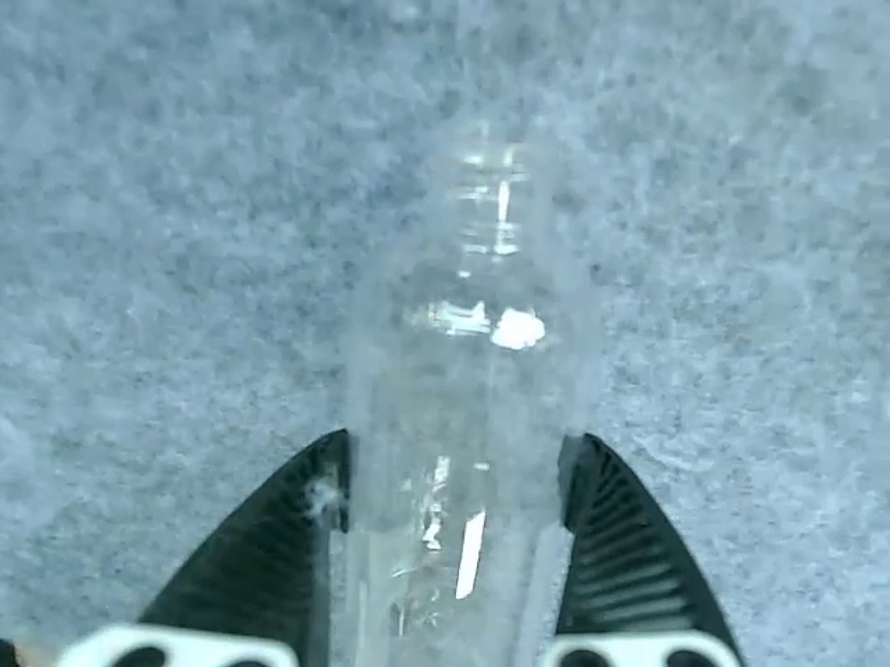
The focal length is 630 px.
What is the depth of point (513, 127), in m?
0.112
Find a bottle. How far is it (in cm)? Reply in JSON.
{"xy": [474, 332], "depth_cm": 12.1}
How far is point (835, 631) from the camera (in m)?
0.159
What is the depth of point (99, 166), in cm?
11.6
